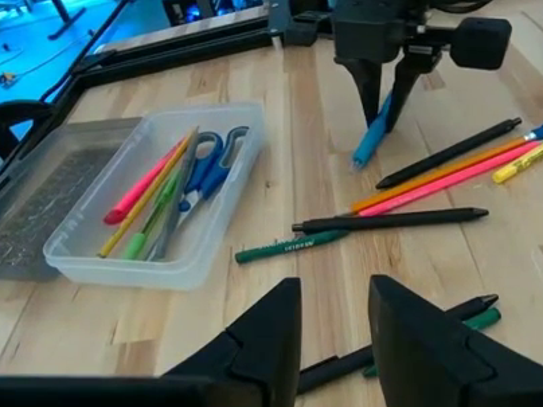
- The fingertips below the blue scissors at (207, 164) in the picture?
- yes
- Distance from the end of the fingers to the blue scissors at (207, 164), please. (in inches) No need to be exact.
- approx 13 inches
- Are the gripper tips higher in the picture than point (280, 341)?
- yes
